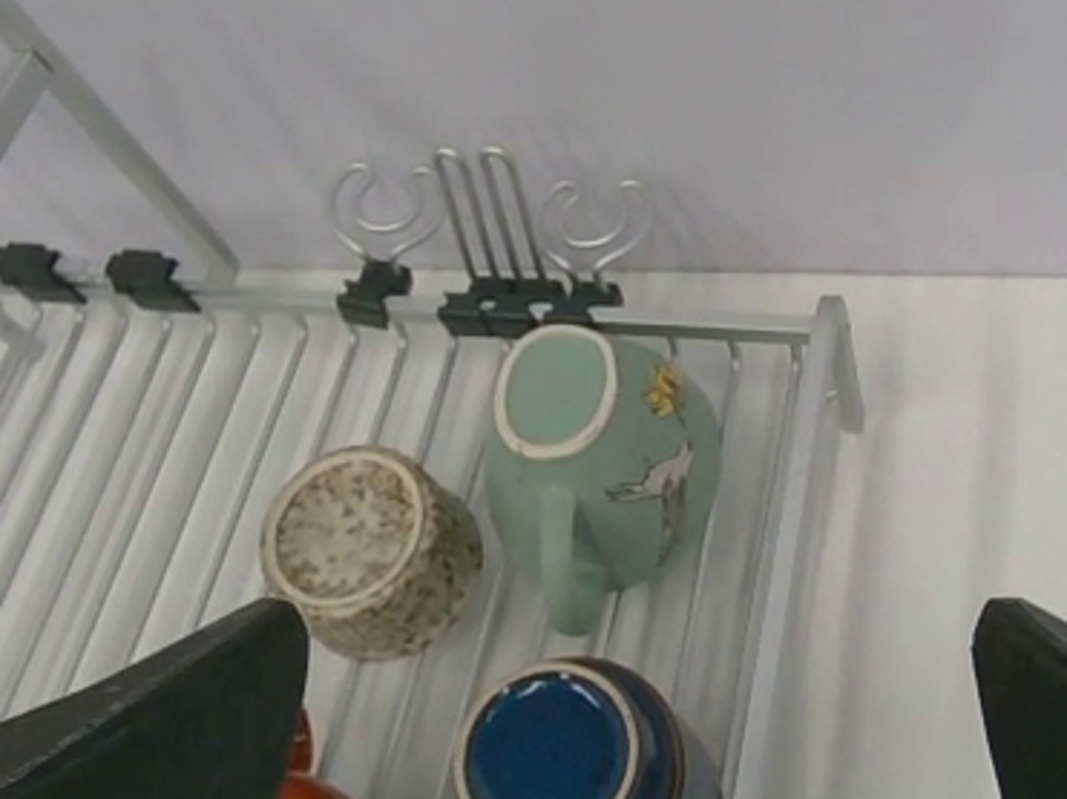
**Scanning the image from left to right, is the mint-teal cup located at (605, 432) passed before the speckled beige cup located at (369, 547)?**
no

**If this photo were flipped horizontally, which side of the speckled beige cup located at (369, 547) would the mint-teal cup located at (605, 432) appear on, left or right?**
left

